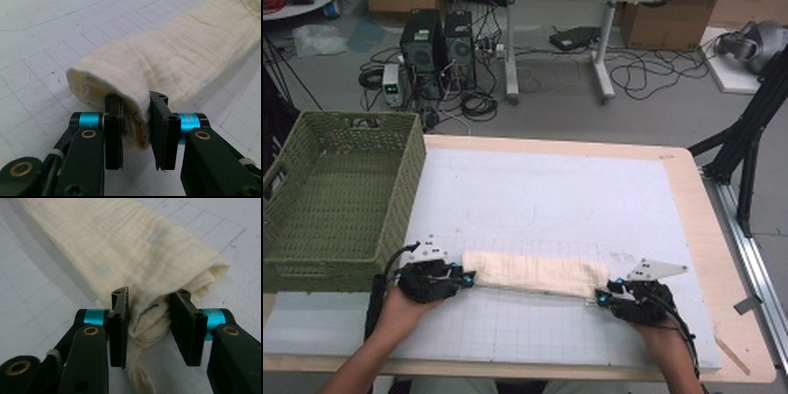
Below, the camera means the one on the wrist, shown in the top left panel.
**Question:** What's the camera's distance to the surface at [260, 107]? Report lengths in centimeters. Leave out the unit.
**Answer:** 16.5

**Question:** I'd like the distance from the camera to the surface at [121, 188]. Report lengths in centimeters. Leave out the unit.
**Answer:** 10.2

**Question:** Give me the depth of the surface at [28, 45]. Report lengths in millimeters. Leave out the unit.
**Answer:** 144

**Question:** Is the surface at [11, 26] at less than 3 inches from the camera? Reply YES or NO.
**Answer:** NO.

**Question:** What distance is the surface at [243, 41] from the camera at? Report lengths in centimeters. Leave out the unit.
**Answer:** 19.5

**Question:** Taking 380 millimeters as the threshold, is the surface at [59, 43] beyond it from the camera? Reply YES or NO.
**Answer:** NO.

